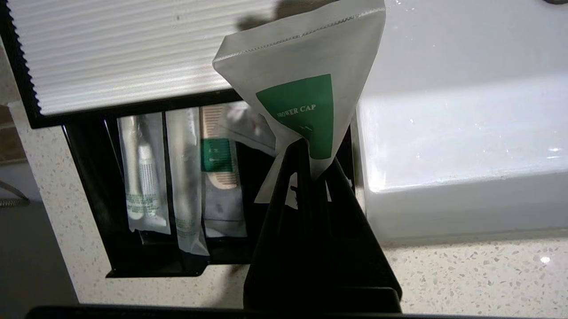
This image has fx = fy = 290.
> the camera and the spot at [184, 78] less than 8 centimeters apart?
no
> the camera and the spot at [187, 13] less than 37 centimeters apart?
yes
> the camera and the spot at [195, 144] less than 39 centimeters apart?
yes
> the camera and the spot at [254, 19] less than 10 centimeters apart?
no
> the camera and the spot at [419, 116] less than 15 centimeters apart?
no
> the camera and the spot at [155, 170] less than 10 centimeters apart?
no
